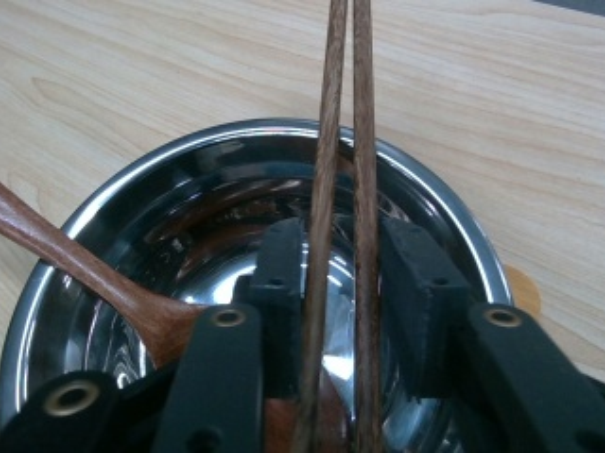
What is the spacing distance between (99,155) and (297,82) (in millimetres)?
111

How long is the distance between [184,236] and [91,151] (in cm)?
9.9

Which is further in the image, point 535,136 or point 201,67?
point 201,67

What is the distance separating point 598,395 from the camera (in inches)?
2.02

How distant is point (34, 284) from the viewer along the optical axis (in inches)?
4.69

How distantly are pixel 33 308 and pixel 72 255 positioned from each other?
0.018m

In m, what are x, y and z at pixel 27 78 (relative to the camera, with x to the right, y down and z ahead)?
(-0.166, -0.090, 0.247)

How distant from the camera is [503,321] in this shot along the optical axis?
67 millimetres

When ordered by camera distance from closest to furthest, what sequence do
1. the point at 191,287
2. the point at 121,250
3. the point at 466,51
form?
the point at 121,250, the point at 191,287, the point at 466,51

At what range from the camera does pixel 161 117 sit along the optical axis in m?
0.219

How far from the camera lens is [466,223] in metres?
0.115

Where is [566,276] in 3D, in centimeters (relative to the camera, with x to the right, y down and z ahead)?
(10.1, 1.9, 15.5)

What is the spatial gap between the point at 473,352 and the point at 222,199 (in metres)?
0.108

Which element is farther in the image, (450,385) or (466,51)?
(466,51)

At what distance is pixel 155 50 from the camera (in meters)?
0.248

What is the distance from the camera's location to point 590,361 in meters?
0.140

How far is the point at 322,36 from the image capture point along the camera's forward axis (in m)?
0.238

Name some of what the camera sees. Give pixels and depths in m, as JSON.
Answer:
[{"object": "wooden spoon", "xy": [10, 227], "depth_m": 0.118}, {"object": "steel bowl", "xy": [437, 189], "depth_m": 0.121}]
